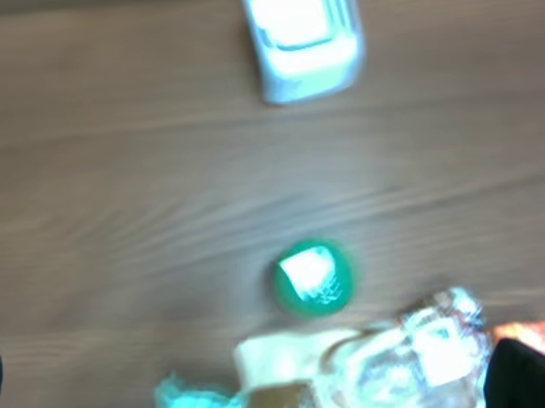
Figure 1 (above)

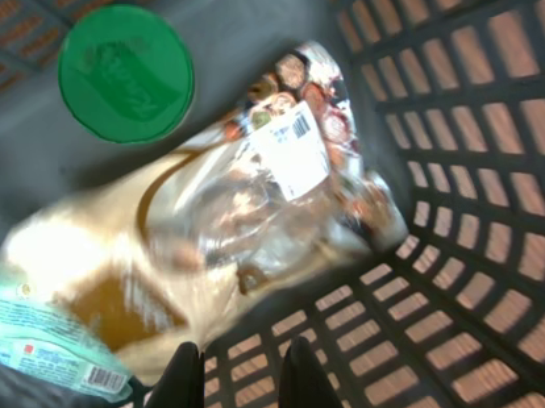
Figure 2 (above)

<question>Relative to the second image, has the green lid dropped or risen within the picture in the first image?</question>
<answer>dropped</answer>
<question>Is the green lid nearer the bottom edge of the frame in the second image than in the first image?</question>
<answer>no</answer>
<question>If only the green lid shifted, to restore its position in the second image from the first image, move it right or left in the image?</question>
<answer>left</answer>
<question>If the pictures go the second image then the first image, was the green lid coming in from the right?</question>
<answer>no</answer>
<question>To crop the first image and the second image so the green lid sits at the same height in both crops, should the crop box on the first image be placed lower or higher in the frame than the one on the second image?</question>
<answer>lower</answer>
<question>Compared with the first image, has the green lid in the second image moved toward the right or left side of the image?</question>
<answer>left</answer>
